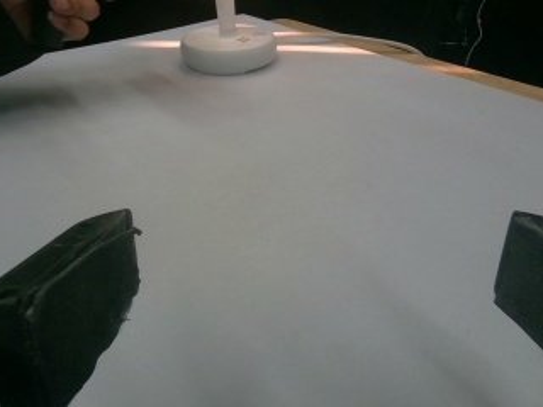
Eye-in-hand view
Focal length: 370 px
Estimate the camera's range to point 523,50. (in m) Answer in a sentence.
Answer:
From the lens, point 523,50 is about 1.430 meters away.
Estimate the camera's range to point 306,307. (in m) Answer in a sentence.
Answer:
From the lens, point 306,307 is about 0.184 meters away.
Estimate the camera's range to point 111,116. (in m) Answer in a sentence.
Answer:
From the lens, point 111,116 is about 0.352 meters away.
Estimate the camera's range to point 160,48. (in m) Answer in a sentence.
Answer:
From the lens, point 160,48 is about 0.513 meters away.
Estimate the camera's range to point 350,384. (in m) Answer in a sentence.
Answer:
From the lens, point 350,384 is about 0.154 meters away.
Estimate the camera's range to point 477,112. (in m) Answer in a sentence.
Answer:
From the lens, point 477,112 is about 0.346 meters away.
